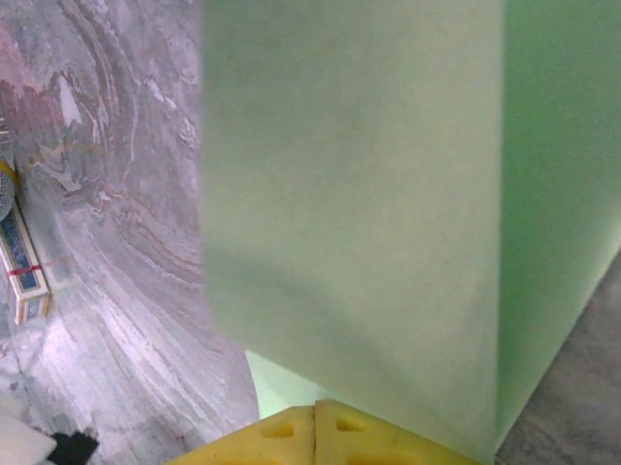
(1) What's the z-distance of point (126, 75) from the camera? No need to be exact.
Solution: 129 mm
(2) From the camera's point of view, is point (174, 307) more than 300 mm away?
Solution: no
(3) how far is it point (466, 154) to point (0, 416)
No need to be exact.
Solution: 149 mm
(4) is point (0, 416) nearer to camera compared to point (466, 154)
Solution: no
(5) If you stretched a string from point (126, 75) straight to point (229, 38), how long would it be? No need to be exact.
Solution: 53 mm
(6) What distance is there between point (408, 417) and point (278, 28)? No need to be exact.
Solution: 65 mm
